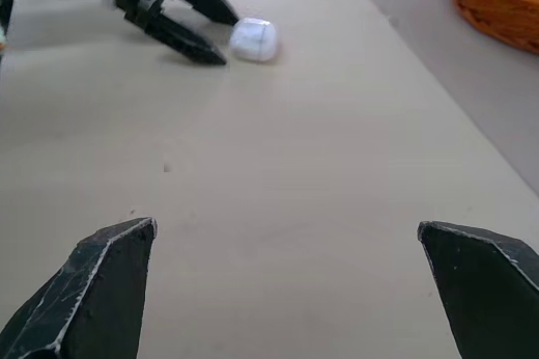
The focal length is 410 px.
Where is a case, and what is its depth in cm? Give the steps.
Pixel: (255, 38)
Edge pixels: (231, 36), (279, 44)
Apparent span = √((279 − 231)² + (44 − 36)²) = 49 px
Real span ≈ 4.4 cm
Depth = focal length × real span ÷ apparent span = 410 × 4.4 ÷ 49 = 36.8 cm
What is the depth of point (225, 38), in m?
0.388
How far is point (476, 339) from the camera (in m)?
0.081
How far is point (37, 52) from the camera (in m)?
0.346
